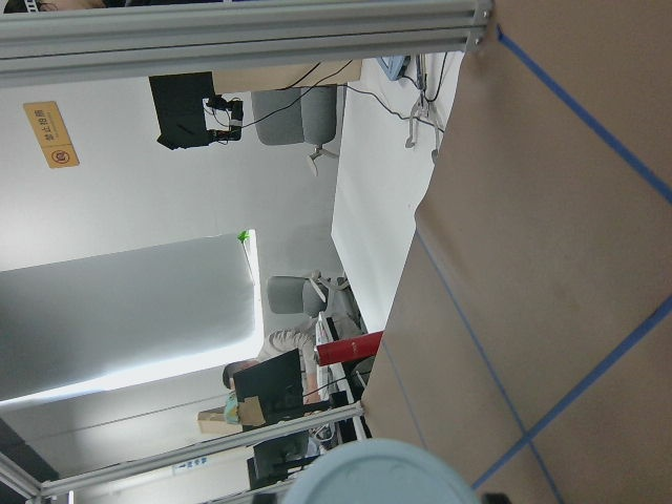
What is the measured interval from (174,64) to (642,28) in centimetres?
44.0

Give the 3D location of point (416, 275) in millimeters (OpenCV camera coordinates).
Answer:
(154, 49, 948)

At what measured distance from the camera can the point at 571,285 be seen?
1.778 ft

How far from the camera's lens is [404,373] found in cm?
110.9

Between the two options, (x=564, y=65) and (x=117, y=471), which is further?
(x=117, y=471)

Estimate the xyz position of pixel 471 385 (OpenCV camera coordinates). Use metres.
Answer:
(0.224, 0.226, 0.809)

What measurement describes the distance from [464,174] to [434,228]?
145mm

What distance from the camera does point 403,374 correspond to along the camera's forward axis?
3.642ft

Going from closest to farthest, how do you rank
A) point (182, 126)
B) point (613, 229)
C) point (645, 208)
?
point (645, 208)
point (613, 229)
point (182, 126)

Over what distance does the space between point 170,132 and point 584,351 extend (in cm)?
112.3

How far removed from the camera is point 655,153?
0.42 metres

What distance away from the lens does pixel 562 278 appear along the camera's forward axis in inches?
21.86

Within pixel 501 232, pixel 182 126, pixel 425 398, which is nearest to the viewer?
pixel 501 232

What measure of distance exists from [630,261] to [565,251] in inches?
3.41

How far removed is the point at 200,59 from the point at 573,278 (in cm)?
47.1

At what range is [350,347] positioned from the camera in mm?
1458

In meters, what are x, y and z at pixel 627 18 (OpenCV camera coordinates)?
(0.251, -0.201, 0.417)

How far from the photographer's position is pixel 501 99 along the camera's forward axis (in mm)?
603

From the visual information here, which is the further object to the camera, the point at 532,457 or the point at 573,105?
the point at 532,457

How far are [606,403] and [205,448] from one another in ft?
3.79

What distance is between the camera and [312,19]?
20.63 inches

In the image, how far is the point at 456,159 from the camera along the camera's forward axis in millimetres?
730

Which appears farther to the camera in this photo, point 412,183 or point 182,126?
point 182,126
